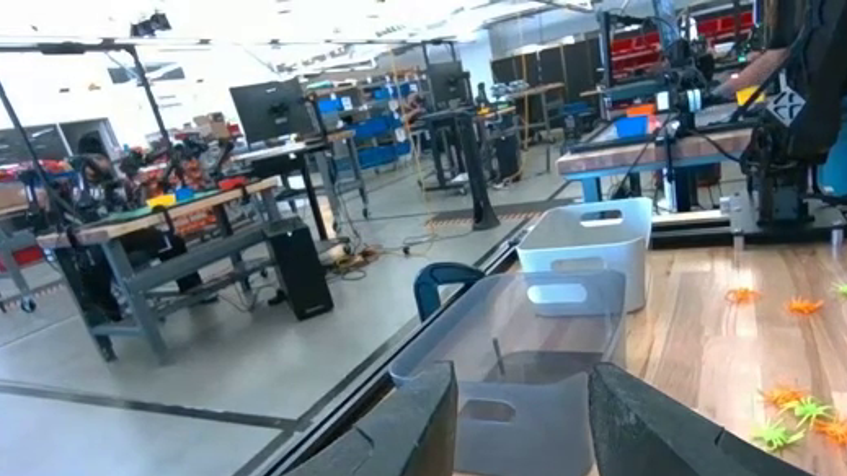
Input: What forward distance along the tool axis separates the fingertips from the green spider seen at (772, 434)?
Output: ~20.2 centimetres
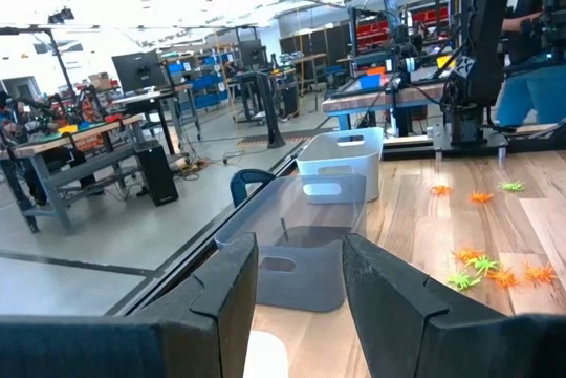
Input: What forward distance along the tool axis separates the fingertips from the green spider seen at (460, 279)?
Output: ~20.2 centimetres
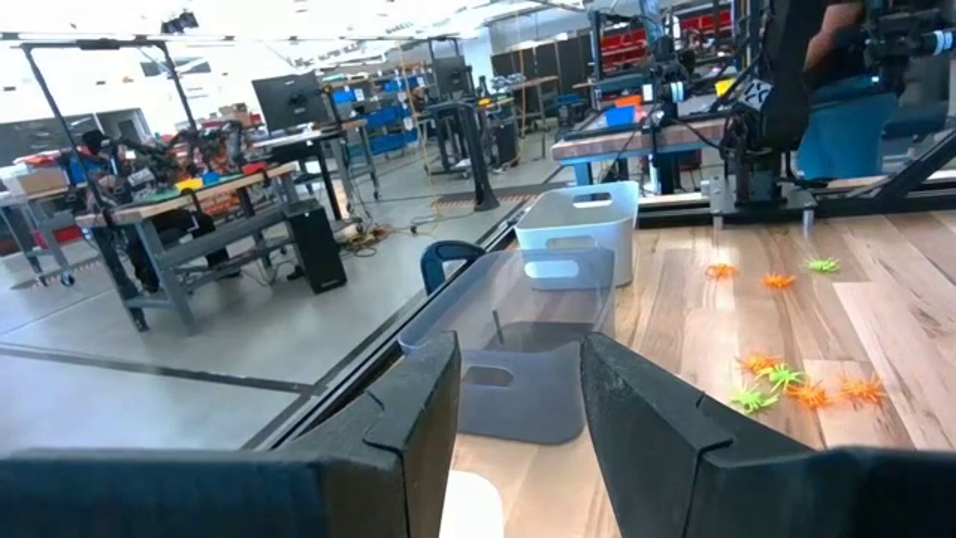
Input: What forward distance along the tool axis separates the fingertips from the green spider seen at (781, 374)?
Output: ~22.3 centimetres
